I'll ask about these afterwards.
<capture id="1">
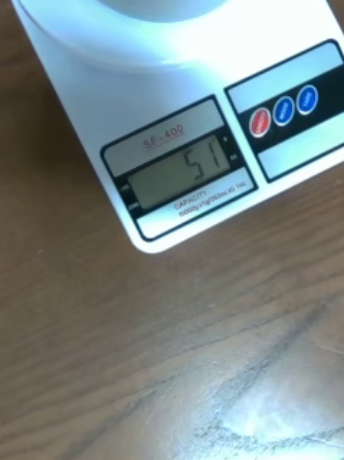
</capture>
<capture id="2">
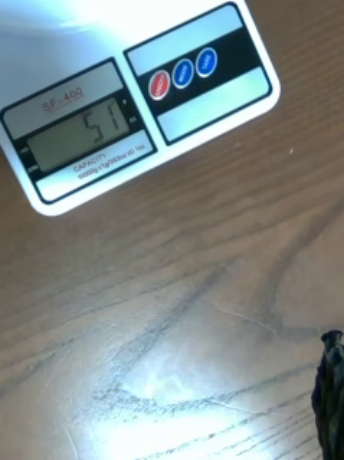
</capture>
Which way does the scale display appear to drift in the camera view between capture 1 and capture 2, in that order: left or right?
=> left
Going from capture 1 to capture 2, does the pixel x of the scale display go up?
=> no
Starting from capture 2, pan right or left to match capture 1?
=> left
